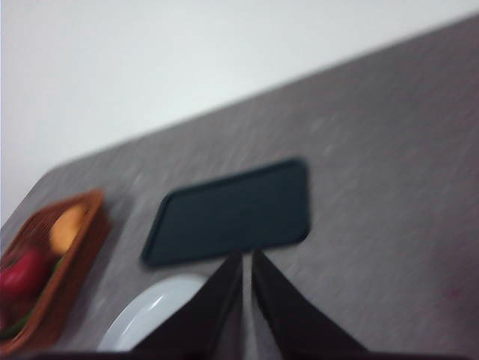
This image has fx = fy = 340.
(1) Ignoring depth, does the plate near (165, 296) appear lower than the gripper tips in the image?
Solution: Yes.
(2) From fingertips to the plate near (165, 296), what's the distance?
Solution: I estimate 14.0 in.
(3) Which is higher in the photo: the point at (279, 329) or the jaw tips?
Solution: The jaw tips are higher in the photo.
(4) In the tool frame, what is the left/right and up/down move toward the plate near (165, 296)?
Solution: It's 4.1 in left and 9.0 in down.
